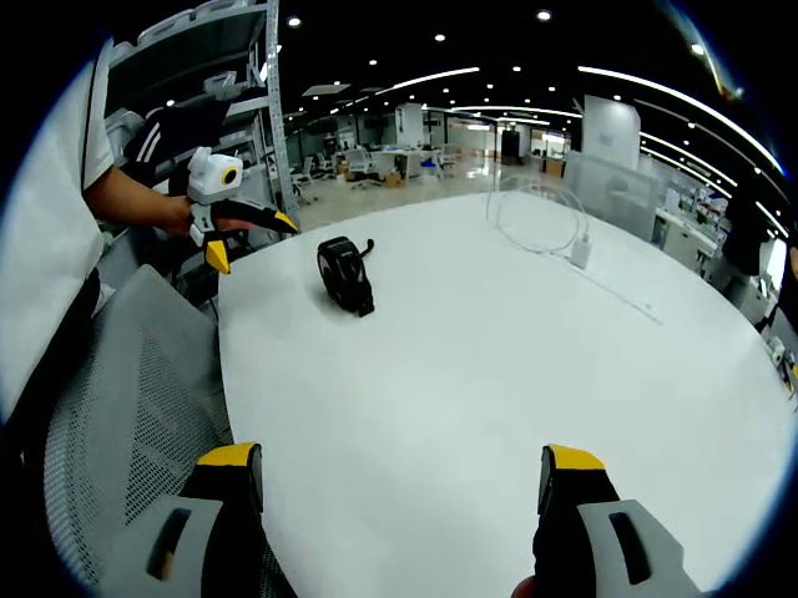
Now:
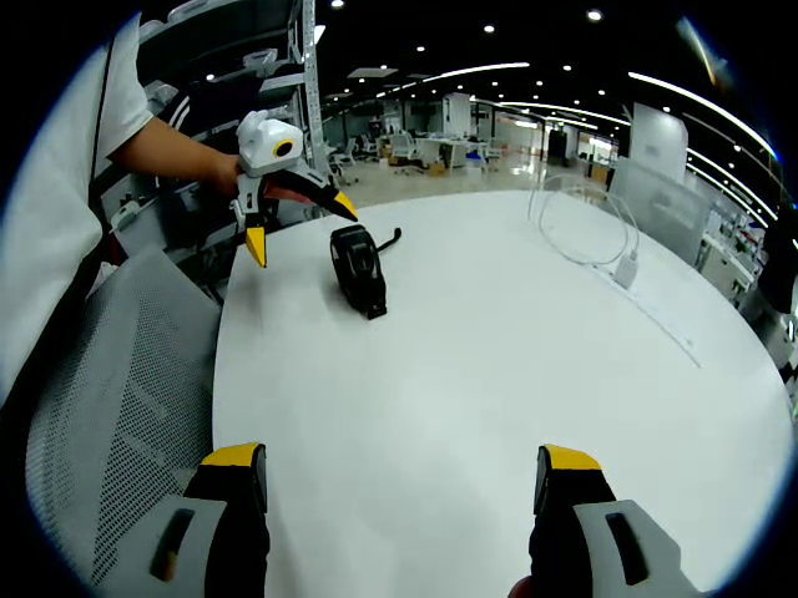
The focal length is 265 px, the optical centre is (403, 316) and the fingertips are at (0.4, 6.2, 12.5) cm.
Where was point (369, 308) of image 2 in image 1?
[359, 307]
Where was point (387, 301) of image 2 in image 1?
[374, 299]
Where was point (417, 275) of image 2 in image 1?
[394, 280]
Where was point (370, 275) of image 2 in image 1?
[357, 279]
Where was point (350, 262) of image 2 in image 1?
[340, 268]
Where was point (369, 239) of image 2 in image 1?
[354, 248]
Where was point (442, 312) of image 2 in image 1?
[421, 305]
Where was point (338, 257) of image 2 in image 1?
[327, 265]
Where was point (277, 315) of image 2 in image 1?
[275, 322]
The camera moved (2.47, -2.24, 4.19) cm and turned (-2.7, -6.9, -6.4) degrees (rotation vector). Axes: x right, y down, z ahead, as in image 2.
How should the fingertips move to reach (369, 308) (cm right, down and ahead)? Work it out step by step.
Same point in image 1: (359, 307)
Lens distortion: small
Without the rotation = (359, 307) rotated by (2.7, 6.9, 6.4) degrees = (393, 292)
Shift in x = 393 - 369 = 24 px
Pixels from centre = 393 - 403 = -10 px
Depth = (focal length × move right - pixels from centre × move ahead) / shift = (265 × 2.47 - (-10) × 4.19) / 24 = (654.55 - (-41.9)) / 24 = 696.45 / 24 = 29.0 cm
Right of the camera = (x - centre x) × depth / focal length = (369 - 403) × 29.0 / 265 = -3.7 cm
Down from the camera = (y - centre y) × depth / focal length = (308 - 316) × 29.0 / 265 = -0.9 cm
Offset = (right, down, depth) - fingertips = (-3.7, -0.9, 29.0) - (0.4, 6.2, 12.5) = (-4.1, -7.1, 16.5) cm
Between the fingers? no
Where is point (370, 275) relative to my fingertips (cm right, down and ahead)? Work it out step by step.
Same point in image 1: (357, 279)
Lens distortion: small
Without the rotation = (357, 279) rotated by (2.7, 6.9, 6.4) degrees = (394, 264)
Shift in x = 394 - 370 = 24 px
Pixels from centre = 394 - 403 = -9 px
Depth = (focal length × move right - pixels from centre × move ahead) / shift = (265 × 2.47 - (-9) × 4.19) / 24 = (654.55 - (-37.71)) / 24 = 692.26 / 24 = 28.8 cm
Right of the camera = (x - centre x) × depth / focal length = (370 - 403) × 28.8 / 265 = -3.6 cm
Down from the camera = (y - centre y) × depth / focal length = (275 - 316) × 28.8 / 265 = -4.5 cm
Offset = (right, down, depth) - fingertips = (-3.6, -4.5, 28.8) - (0.4, 6.2, 12.5) = (-4.0, -10.7, 16.3) cm
Between the fingers? no
